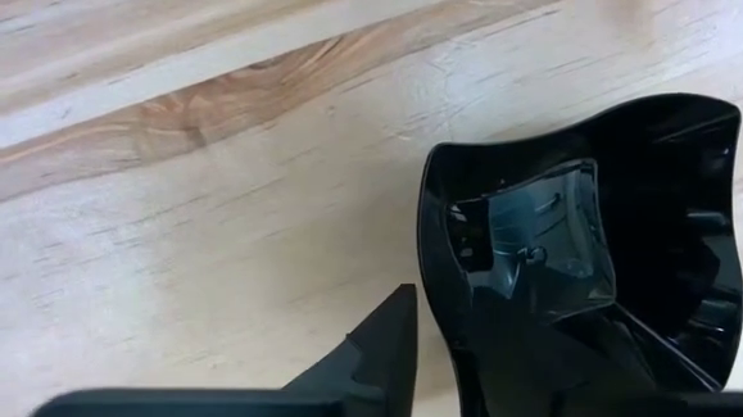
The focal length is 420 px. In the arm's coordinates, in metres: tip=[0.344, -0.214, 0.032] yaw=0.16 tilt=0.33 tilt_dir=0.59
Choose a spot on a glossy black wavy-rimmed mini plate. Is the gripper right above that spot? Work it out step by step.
Glossy black wavy-rimmed mini plate: at (603, 244)
Spot straight below the gripper: (451, 307)
Offset right in the image ≈ 0.044 m
Offset up in the image ≈ 0.014 m
Image right, in the arm's axes = (cos(yaw), sin(yaw)) = (cos(0.16), sin(0.16)) = (0.987, 0.159)
Image up, in the arm's axes = (-sin(yaw), cos(yaw)) = (-0.159, 0.987)
Move = offset right × image right + offset up × image up = 0.044 × (0.987, 0.159) + 0.014 × (-0.159, 0.987) = (0.041, 0.021) m
Goal = tip + move = (0.344, -0.214) + (0.041, 0.021) = (0.385, -0.193) m
Distance to move = √(0.041² + 0.021²) = 0.046 m
Lined up (within 0.02 m)? 0.046 ≥ 0.02, so no
